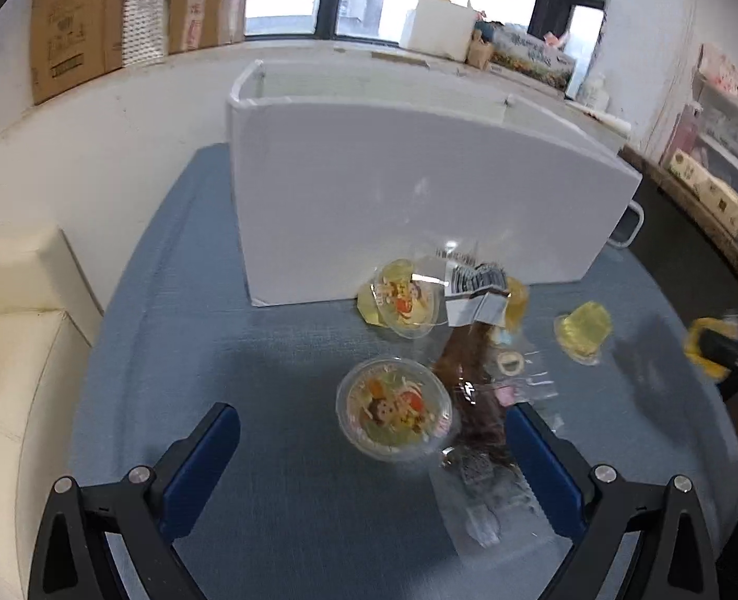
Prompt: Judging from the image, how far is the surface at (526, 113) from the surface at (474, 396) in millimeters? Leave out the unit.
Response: 321

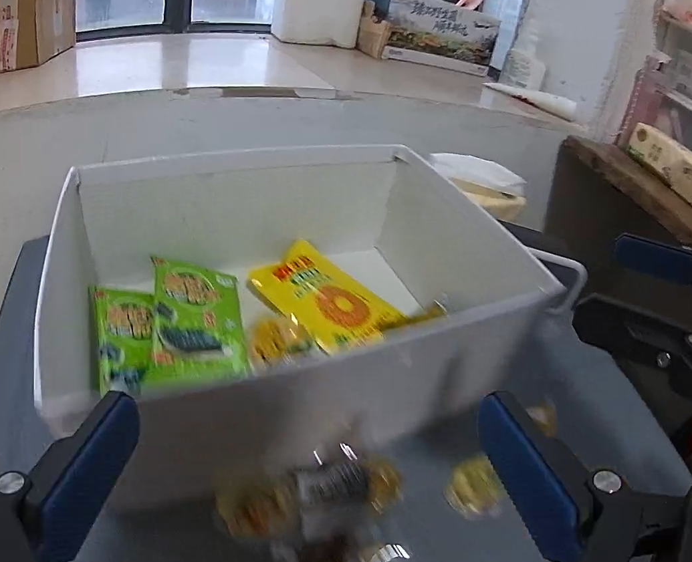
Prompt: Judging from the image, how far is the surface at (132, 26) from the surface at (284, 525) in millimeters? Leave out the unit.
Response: 997

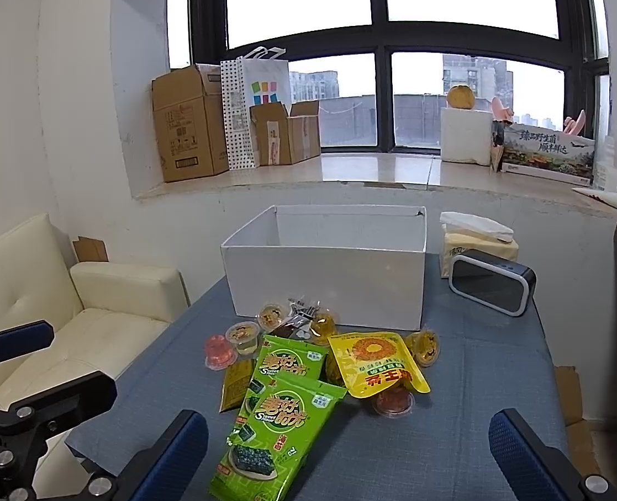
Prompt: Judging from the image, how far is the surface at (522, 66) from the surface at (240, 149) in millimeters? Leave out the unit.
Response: 1052

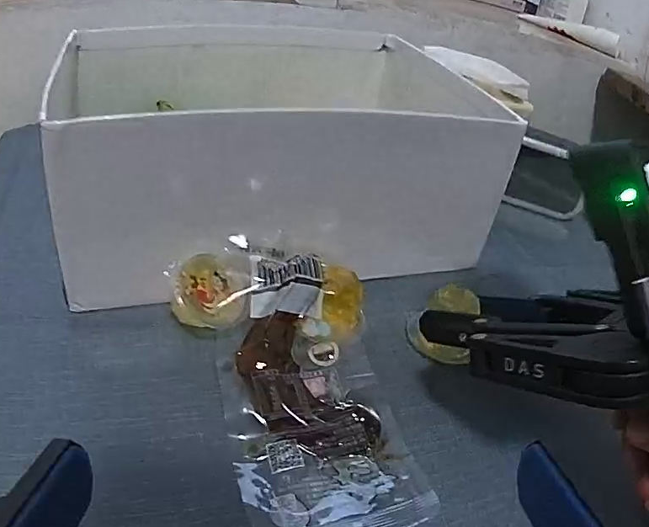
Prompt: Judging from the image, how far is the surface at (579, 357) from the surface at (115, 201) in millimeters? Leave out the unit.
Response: 225

